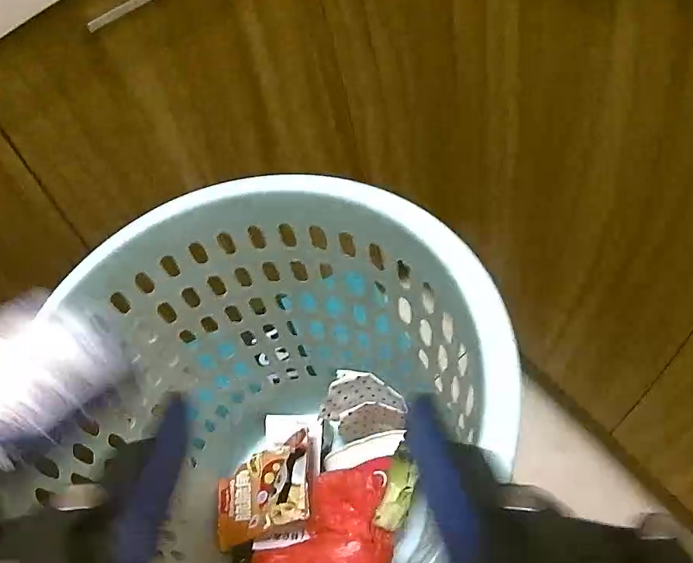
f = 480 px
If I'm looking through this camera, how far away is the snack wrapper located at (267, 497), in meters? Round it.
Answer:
~0.35 meters
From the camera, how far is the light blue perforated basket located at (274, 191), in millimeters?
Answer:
~270 millimeters
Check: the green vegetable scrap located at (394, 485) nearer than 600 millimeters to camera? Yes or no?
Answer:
Yes
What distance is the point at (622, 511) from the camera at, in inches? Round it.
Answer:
~25 inches
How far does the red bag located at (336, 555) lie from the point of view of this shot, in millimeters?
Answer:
~292 millimeters
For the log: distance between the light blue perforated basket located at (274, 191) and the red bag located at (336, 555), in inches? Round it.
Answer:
~10 inches
